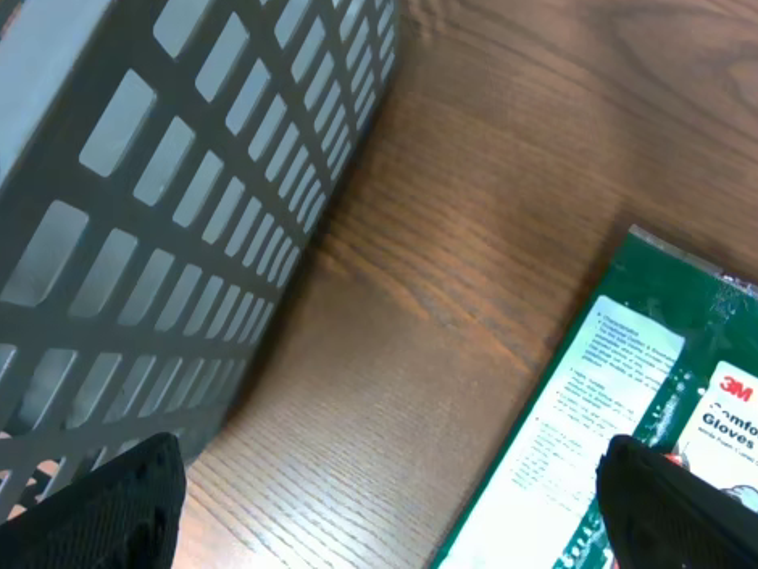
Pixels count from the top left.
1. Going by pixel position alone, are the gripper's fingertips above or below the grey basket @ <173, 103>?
below
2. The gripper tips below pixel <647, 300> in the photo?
yes
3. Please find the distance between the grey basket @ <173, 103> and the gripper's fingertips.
approximately 12.1 centimeters
